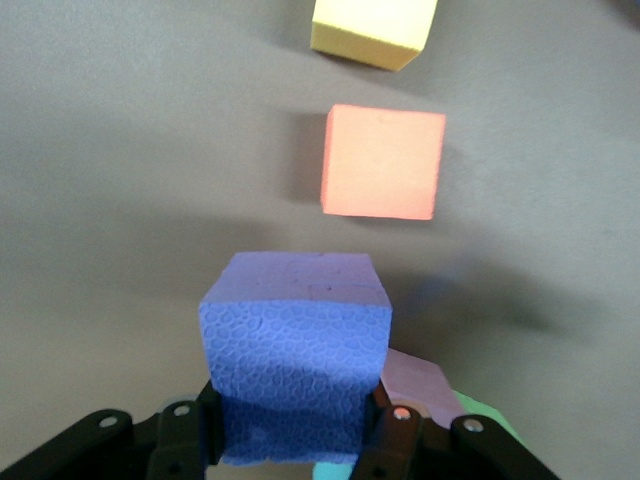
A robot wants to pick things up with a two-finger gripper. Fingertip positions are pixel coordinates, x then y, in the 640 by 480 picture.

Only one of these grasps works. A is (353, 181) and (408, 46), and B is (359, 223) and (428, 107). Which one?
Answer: B

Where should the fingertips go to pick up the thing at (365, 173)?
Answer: [[369, 231], [379, 87]]

